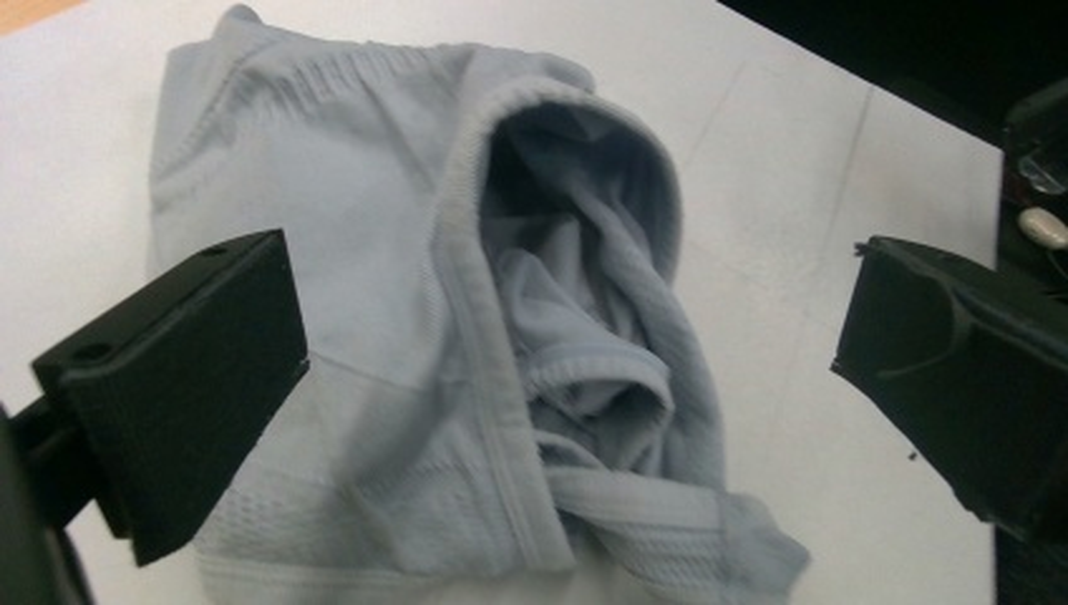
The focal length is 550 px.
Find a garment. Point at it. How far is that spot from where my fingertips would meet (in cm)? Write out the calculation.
Where the fingertips would meet: at (558, 279), depth ≈ 10.8 cm
Garment: at (492, 439), depth ≈ 15.6 cm
Forward = object depth - fingertip depth = 15.6 - 10.8 = 4.8 cm
Right of the fingertips ≈ -1.7 cm
Down from the fingertips ≈ 4.4 cm
Distance = √(forward² + right² + down²) = √(4.8² + (-1.7)² + 4.4²) = 6.7 cm
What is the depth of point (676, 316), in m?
0.202
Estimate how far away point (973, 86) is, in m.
0.956
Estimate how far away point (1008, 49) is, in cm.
89.8
